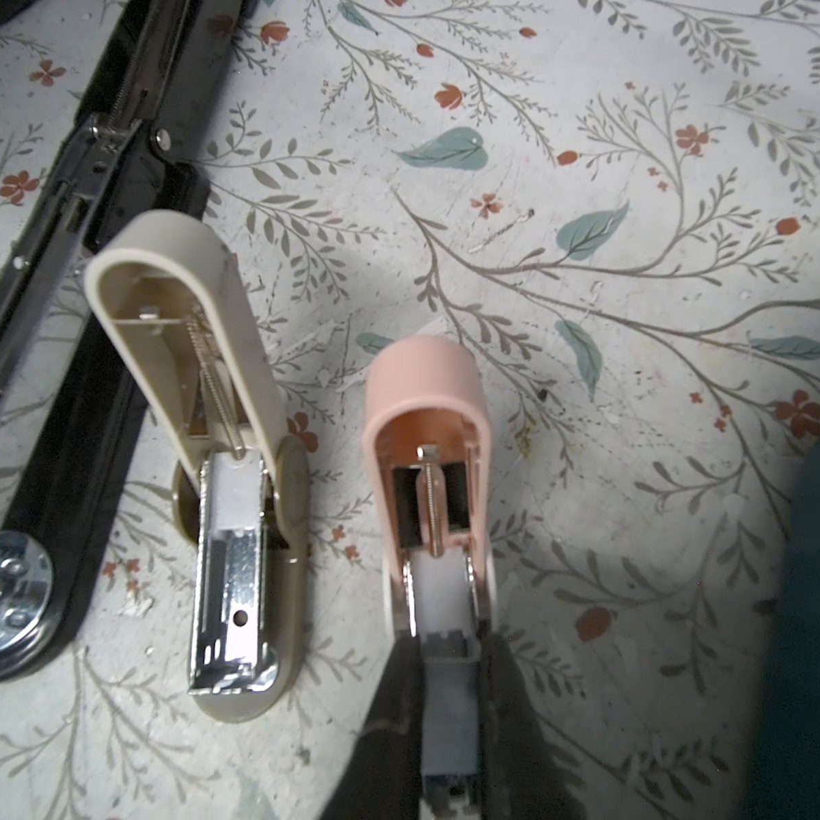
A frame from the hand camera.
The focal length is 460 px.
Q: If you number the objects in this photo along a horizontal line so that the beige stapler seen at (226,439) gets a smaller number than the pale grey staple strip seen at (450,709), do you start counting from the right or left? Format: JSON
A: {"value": "left"}
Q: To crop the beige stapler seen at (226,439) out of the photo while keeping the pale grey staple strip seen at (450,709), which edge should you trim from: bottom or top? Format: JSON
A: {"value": "top"}
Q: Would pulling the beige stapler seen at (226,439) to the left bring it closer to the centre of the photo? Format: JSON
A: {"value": "no"}
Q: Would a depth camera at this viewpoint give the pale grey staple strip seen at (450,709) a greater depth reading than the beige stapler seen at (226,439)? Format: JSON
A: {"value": "no"}
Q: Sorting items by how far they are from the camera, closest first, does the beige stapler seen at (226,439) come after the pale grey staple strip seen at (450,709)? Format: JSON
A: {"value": "yes"}
